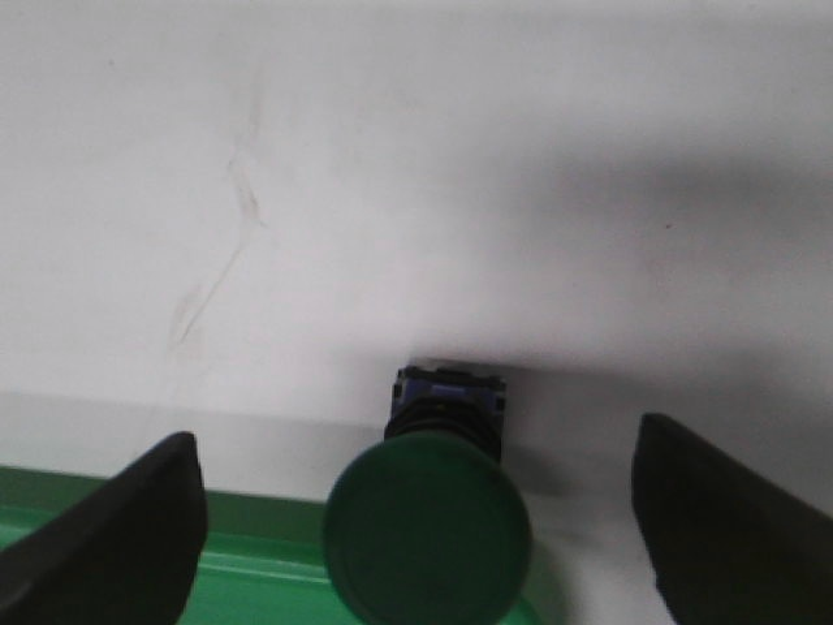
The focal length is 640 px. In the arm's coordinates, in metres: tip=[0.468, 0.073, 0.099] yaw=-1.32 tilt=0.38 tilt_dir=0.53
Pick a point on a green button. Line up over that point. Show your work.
Green button: at (430, 539)
Going straight down, the gripper lands at: (431, 467)
Error right in the picture ≈ 0.000 m
Error up in the picture ≈ -0.013 m
Picture right, in the arm's axes = (cos(yaw), sin(yaw)) = (cos(-1.32), sin(-1.32)) = (0.248, -0.969)
Picture up, in the arm's axes = (-sin(yaw), cos(yaw)) = (0.969, 0.248)
Move = error right · picture right + error up · picture up = 0.000 · (0.248, -0.969) + (-0.013) · (0.969, 0.248) = (-0.013, -0.003) m
New position = tip + move = (0.468, 0.073) + (-0.013, -0.003) = (0.455, 0.070) m
Length of the move = √((-0.013)² + (-0.003)²) = 0.013 m
Lined up already (within 0.02 m)? 0.013 < 0.02, so yes
